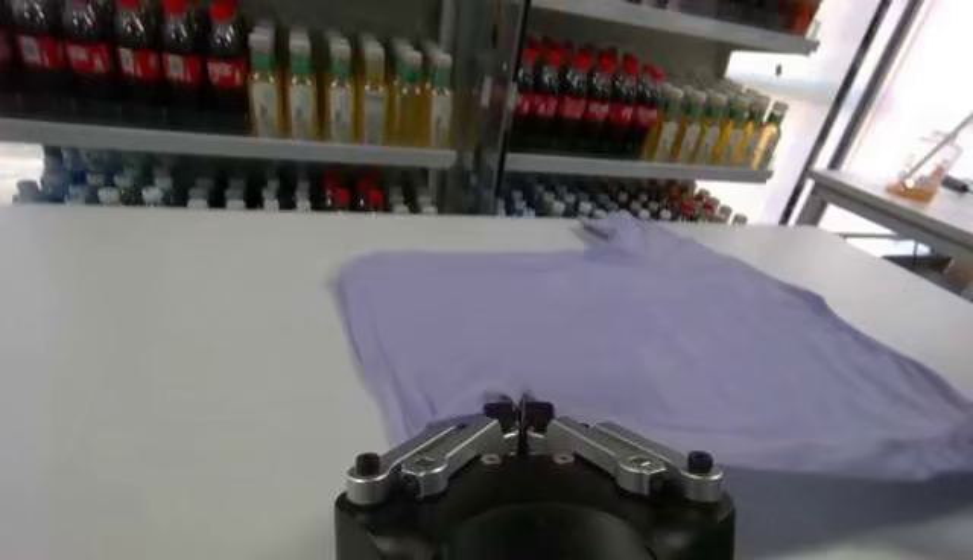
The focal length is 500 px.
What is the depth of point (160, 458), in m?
0.298
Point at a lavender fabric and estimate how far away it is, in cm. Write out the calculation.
Position in the image: (636, 327)
Edge pixels: (344, 314), (914, 361)
Apparent size = sqrt((914 - 344)**2 + (361 - 314)**2) = 572 px
Actual size ~ 56.9 cm
Distance from the camera = focal length * actual size / apparent size = 500 * 56.9 / 572 = 49.7 cm
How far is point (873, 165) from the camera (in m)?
2.307
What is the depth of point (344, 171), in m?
1.228
